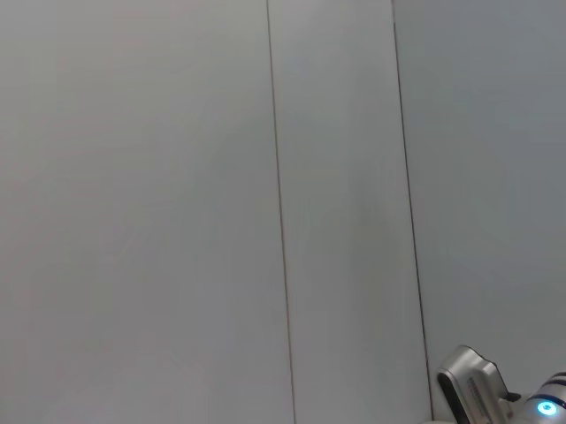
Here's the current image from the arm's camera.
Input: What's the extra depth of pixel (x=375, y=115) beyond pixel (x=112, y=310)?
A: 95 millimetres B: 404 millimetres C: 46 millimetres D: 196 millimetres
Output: B
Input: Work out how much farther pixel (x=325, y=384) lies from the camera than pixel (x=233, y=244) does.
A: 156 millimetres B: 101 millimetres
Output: B
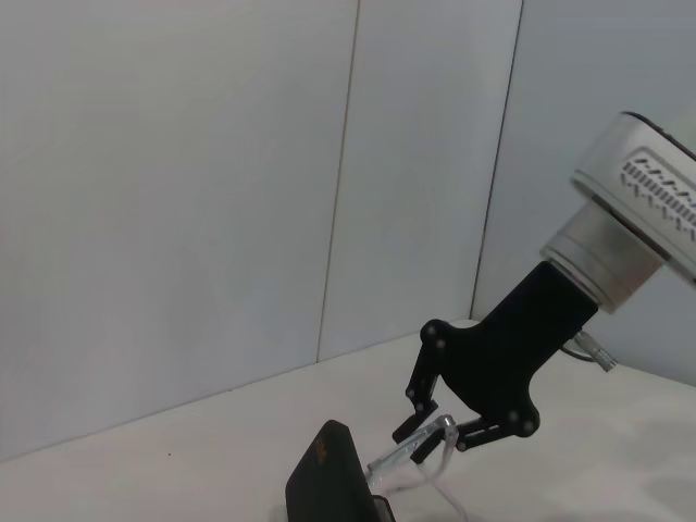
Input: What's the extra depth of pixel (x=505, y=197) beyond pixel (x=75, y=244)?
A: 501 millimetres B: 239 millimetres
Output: A
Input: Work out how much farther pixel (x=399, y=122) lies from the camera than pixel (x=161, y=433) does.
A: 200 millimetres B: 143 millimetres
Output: A
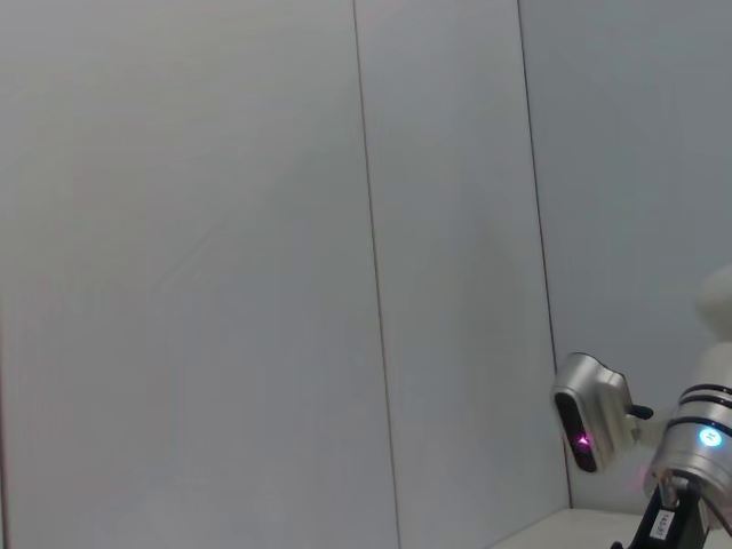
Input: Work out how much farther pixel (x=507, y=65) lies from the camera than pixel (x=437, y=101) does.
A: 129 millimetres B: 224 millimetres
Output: A
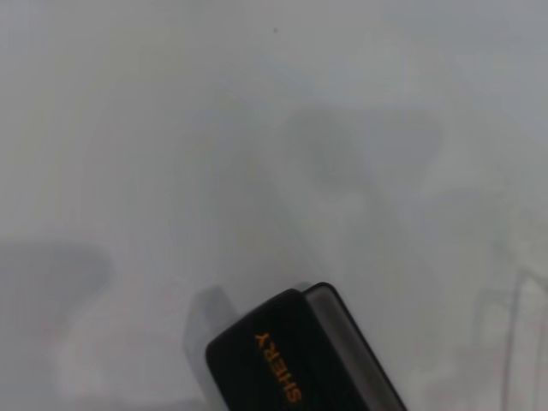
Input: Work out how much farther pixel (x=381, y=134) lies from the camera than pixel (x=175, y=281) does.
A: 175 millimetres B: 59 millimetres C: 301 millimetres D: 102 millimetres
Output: B
